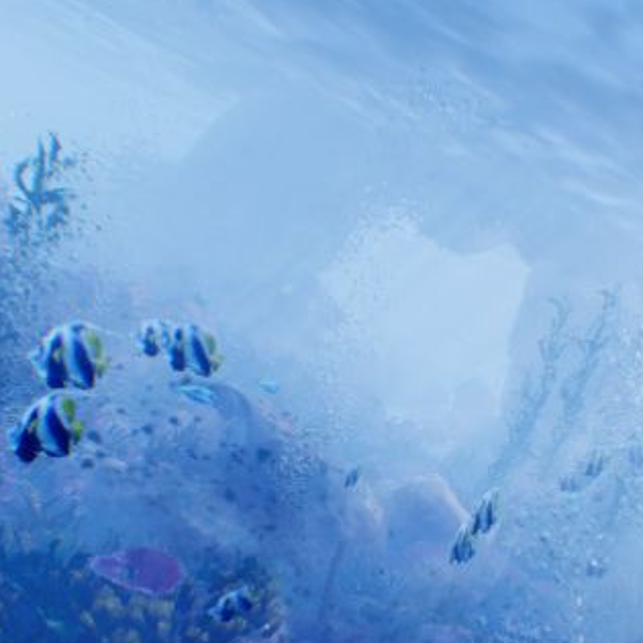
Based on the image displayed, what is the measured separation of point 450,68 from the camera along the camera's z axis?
20673mm

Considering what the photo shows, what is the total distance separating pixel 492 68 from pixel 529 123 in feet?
11.4

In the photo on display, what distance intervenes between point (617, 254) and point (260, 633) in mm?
27423

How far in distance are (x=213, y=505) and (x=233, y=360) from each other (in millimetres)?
10493

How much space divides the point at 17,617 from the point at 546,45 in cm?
1599

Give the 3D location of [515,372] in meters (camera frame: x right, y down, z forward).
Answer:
(9.36, 2.47, 30.42)

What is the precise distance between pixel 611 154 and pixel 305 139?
16.4 m

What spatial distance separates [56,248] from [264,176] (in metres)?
10.2

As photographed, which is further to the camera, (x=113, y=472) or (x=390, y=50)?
(x=390, y=50)

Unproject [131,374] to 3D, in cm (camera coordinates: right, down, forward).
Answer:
(-528, 166, 1970)

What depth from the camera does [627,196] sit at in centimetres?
2449

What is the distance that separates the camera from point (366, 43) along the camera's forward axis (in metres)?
22.0

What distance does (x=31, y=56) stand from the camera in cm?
6077

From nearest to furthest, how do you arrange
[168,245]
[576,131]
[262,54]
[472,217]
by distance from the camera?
[576,131] < [262,54] < [472,217] < [168,245]

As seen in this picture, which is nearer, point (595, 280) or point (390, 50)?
point (390, 50)

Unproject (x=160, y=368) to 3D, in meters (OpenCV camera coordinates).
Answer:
(-4.77, 1.58, 20.93)

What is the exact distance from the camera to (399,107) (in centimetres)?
2703

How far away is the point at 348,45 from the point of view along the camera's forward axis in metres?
23.0

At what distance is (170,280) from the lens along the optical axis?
105 ft

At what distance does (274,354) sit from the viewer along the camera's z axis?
25933mm

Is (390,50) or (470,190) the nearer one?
(390,50)

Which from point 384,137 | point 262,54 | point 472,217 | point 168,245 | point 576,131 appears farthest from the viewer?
point 168,245

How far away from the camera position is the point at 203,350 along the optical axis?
6.38m
